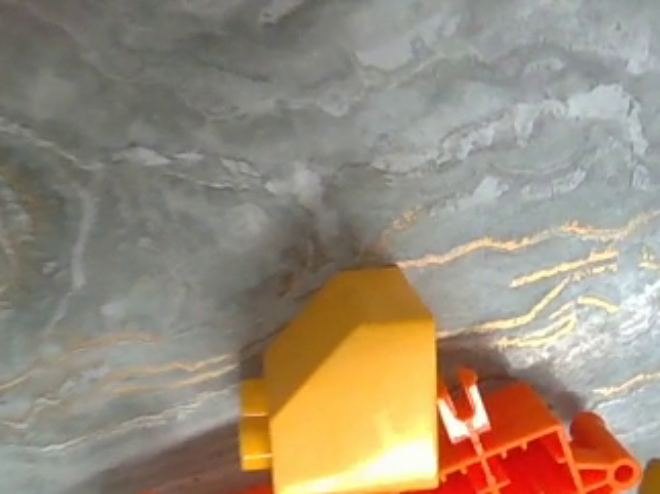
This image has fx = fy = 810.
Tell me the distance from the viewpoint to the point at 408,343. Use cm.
Depth: 13.5 centimeters.
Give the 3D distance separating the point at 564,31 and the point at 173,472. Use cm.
Straight line: 12.0 centimeters.
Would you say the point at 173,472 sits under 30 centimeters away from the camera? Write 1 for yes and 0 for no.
1
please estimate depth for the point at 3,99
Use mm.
Roughly 148 millimeters.
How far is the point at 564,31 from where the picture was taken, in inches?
Estimated at 6.2 inches.
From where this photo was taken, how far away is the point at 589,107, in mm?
It's 161 millimeters away.
